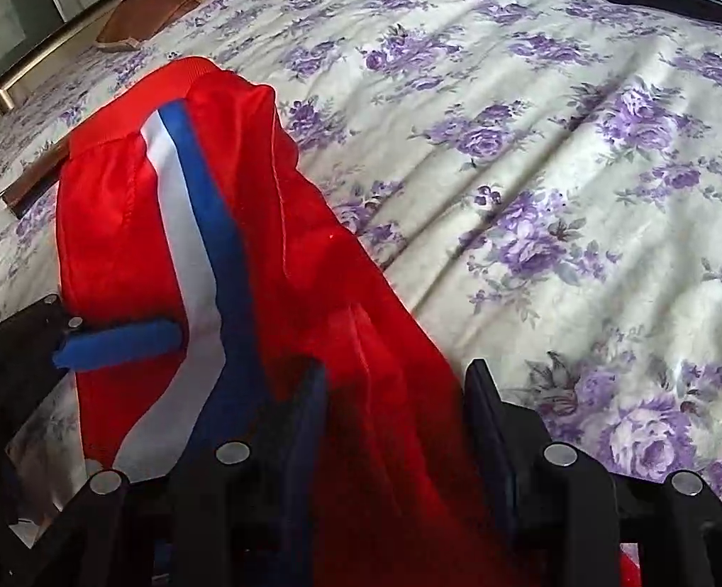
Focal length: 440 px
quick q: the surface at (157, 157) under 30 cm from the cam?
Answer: yes
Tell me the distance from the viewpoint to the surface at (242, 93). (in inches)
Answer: ~8.3 in
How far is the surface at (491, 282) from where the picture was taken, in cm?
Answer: ~14.4 cm
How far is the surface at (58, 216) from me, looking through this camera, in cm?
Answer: ~19.8 cm
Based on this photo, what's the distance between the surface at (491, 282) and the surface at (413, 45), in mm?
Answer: ~213 mm
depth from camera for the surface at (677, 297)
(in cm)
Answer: ~11.3 cm
